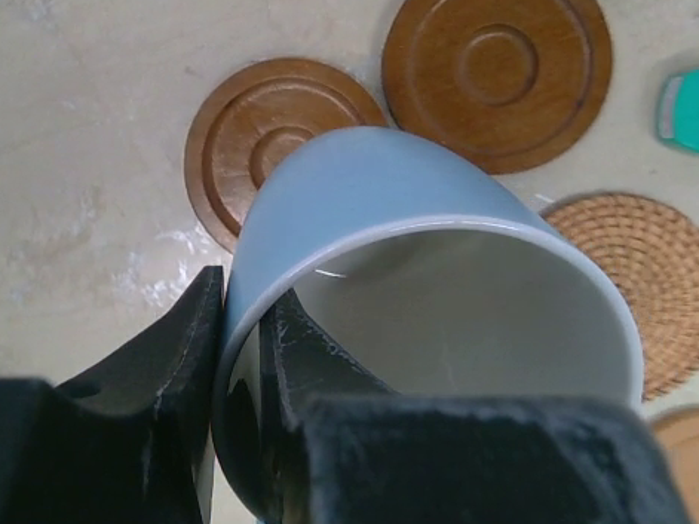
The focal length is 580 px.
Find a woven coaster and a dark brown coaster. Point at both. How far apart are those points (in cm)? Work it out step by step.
Woven coaster: pixel (662, 262), depth ≈ 28.5 cm
Dark brown coaster: pixel (497, 61), depth ≈ 28.5 cm
Offset in the image plane ≈ 12.9 cm
Depth offset = 28.5 - 28.5 = 0.0 cm
Distance = √(offset in the image plane² + depth offset²) = √(12.9² + 0.0²) = 12.9 cm
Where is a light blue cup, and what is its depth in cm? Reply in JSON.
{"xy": [451, 291], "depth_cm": 17.9}
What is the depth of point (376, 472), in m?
0.030
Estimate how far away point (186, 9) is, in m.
0.310
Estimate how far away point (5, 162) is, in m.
0.329
